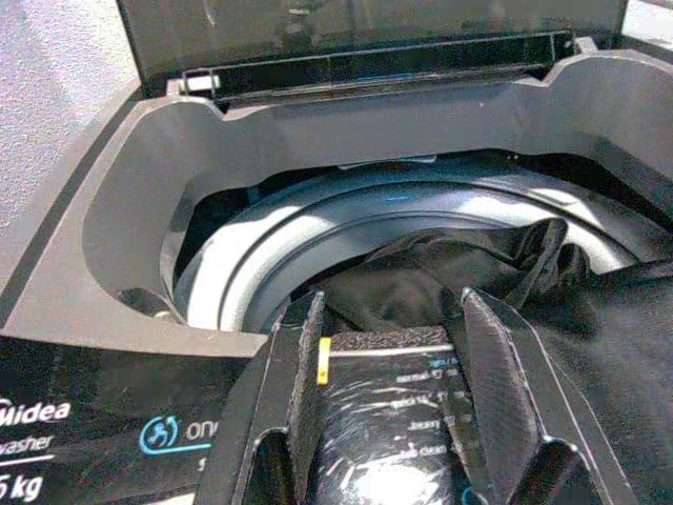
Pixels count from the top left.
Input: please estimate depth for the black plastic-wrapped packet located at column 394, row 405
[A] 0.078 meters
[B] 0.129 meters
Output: B
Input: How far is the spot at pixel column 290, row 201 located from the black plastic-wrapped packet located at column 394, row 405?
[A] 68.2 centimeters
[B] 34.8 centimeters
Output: B
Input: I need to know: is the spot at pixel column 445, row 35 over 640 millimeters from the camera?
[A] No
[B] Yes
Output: A
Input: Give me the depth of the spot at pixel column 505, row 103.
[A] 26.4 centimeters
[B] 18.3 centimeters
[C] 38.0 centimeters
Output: C
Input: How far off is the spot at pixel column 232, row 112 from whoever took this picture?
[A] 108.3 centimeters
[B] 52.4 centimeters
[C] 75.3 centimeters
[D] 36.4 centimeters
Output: D
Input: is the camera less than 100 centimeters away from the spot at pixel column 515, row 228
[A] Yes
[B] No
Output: A
